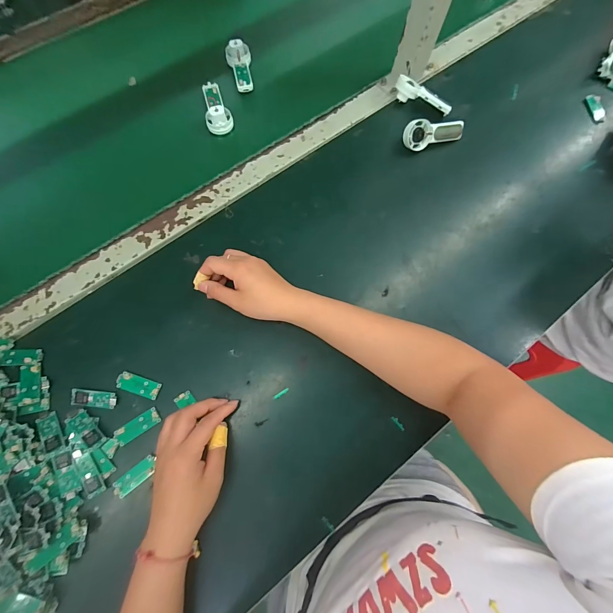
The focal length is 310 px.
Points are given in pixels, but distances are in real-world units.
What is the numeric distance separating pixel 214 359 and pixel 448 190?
0.403 metres

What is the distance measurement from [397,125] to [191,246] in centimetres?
35.9

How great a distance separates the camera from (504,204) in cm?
43.9

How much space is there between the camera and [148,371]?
1.219 ft

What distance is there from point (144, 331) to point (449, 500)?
18.58 inches

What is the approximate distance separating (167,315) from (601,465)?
16.48 inches

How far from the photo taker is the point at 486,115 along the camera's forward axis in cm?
48.2

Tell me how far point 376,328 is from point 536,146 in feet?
1.324

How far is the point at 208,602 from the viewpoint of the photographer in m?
0.302

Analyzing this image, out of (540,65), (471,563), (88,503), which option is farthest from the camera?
(540,65)

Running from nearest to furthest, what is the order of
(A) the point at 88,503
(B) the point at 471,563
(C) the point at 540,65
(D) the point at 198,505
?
1. (B) the point at 471,563
2. (D) the point at 198,505
3. (A) the point at 88,503
4. (C) the point at 540,65

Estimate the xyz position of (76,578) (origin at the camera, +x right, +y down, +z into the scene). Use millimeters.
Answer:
(-233, 276, 312)

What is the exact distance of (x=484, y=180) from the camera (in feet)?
1.495

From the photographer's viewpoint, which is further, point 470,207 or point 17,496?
point 470,207

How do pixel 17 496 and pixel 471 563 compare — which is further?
pixel 17 496

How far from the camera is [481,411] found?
0.278m

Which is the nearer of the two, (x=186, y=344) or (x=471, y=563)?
(x=471, y=563)

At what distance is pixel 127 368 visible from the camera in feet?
1.213

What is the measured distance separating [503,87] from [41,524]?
83.6cm

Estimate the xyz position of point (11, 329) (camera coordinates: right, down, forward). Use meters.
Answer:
(-0.360, 0.028, 0.376)

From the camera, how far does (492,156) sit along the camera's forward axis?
463 millimetres

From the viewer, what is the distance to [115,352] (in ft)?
1.235

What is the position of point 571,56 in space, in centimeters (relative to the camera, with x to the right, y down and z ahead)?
(45.5, -43.0, 52.8)
